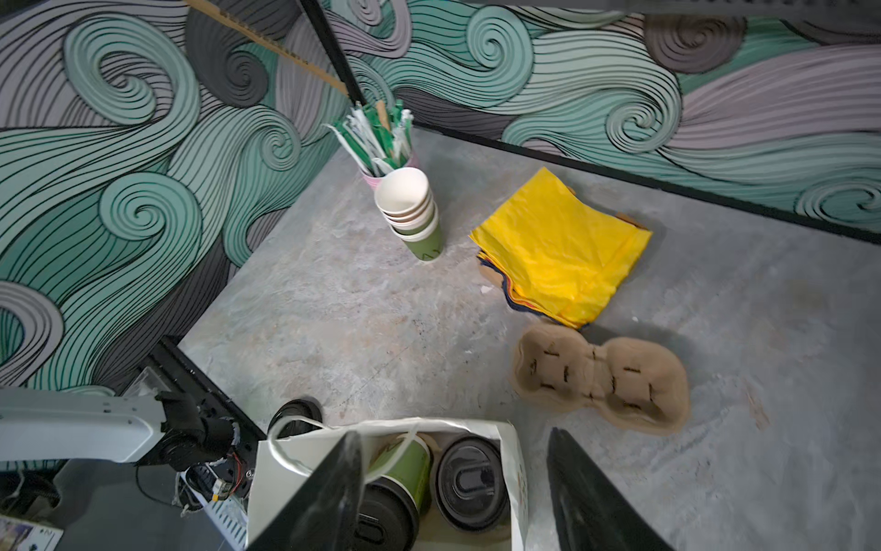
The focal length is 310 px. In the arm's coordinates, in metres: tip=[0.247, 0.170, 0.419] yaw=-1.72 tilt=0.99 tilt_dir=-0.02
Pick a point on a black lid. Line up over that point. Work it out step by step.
Black lid: pixel (469, 488)
Going straight down, the gripper lands at: (498, 458)
Error right in the picture ≈ -0.033 m
Error up in the picture ≈ -0.026 m
Picture right, in the arm's axes = (cos(yaw), sin(yaw)) = (cos(-1.72), sin(-1.72)) = (-0.149, -0.989)
Picture up, in the arm's axes = (-sin(yaw), cos(yaw)) = (0.989, -0.149)
Move = error right × picture right + error up × picture up = -0.033 × (-0.149, -0.989) + (-0.026) × (0.989, -0.149) = (-0.021, 0.037) m
New position = tip + move = (0.247, 0.170) + (-0.021, 0.037) = (0.226, 0.207) m
Length of the move = √((-0.021)² + 0.037²) = 0.043 m
Lined up already (within 0.02 m)? 0.043 ≥ 0.02, so no
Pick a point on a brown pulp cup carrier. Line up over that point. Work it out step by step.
Brown pulp cup carrier: pixel (625, 377)
Going straight down, the gripper lands at: (498, 458)
Error right in the picture ≈ 0.179 m
Error up in the picture ≈ 0.097 m
Picture right, in the arm's axes = (cos(yaw), sin(yaw)) = (cos(-1.72), sin(-1.72)) = (-0.149, -0.989)
Picture up, in the arm's axes = (-sin(yaw), cos(yaw)) = (0.989, -0.149)
Move = error right × picture right + error up × picture up = 0.179 × (-0.149, -0.989) + 0.097 × (0.989, -0.149) = (0.069, -0.191) m
New position = tip + move = (0.247, 0.170) + (0.069, -0.191) = (0.316, -0.021) m
Length of the move = √(0.069² + (-0.191)²) = 0.203 m
Lined up already (within 0.02 m)? 0.203 ≥ 0.02, so no
